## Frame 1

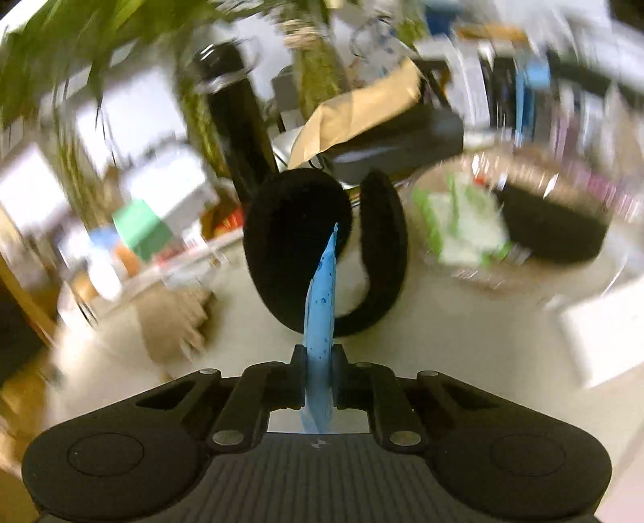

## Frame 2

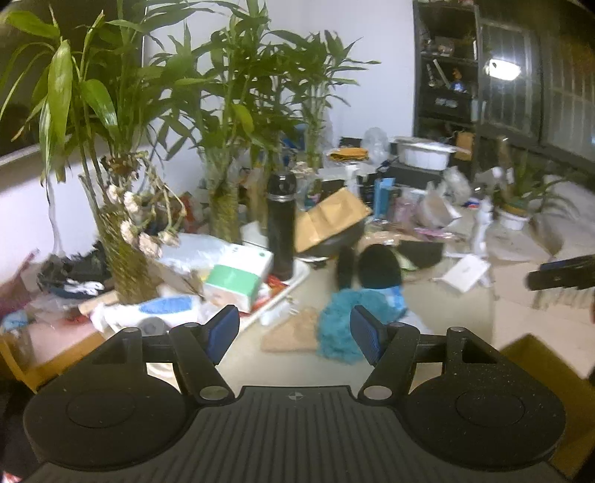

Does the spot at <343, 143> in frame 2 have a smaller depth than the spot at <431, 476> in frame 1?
no

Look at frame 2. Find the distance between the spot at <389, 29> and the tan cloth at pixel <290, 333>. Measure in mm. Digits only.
1676

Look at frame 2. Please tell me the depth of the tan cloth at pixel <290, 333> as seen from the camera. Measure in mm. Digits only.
460

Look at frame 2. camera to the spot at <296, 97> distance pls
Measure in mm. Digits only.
803

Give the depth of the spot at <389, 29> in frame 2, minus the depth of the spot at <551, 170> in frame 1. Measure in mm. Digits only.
869

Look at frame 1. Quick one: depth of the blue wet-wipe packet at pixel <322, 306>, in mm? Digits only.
123

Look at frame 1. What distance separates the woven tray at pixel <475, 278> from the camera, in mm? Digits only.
257

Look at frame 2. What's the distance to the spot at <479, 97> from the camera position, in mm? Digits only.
1080

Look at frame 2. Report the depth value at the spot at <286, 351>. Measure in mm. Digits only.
442

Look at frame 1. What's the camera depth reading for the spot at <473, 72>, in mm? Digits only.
391

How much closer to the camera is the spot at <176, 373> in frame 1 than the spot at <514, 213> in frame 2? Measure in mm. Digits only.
1091

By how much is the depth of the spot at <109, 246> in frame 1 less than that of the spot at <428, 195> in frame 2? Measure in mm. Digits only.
471

